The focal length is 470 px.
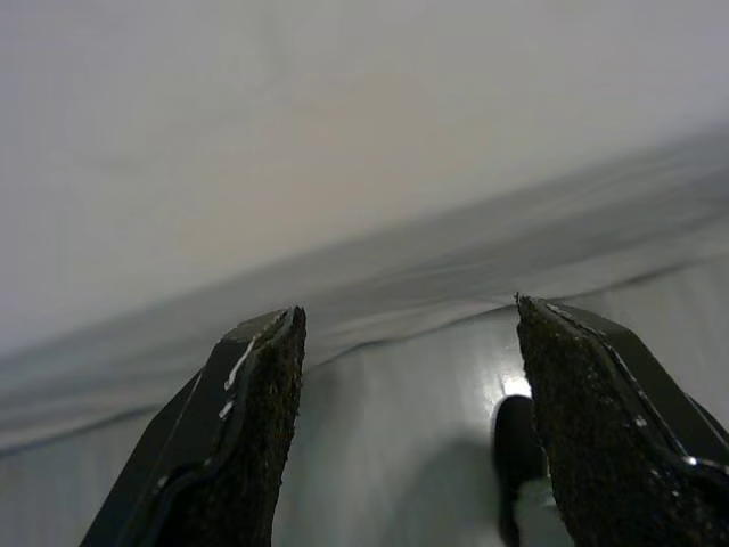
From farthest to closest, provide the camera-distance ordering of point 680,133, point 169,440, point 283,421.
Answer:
point 680,133, point 283,421, point 169,440

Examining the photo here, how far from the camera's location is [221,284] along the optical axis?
0.269m

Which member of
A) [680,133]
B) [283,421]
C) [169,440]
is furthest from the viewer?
[680,133]

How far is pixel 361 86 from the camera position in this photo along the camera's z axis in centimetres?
27.5

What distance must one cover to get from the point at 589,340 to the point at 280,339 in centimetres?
5.3

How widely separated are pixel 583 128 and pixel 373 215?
12.4 centimetres

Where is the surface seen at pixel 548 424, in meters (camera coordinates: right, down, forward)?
(0.036, 0.029, 0.090)

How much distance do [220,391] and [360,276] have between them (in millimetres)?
214

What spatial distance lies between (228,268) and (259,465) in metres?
0.208

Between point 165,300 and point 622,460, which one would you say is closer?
point 622,460

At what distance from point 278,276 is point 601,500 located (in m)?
0.218

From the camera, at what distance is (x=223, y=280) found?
269mm

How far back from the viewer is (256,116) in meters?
0.284

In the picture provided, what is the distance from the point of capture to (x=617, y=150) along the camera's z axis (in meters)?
0.253

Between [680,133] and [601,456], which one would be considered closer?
[601,456]

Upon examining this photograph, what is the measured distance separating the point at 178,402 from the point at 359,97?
241 mm

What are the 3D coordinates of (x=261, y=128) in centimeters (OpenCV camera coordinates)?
(-6.4, -8.9, 28.1)

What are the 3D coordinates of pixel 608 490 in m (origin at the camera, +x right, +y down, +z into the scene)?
(0.036, 0.032, 0.068)

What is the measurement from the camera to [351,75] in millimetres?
278

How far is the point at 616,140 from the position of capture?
0.819 ft

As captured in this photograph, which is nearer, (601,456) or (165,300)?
(601,456)

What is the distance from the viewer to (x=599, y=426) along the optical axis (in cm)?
7.1

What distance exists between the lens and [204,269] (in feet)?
0.893
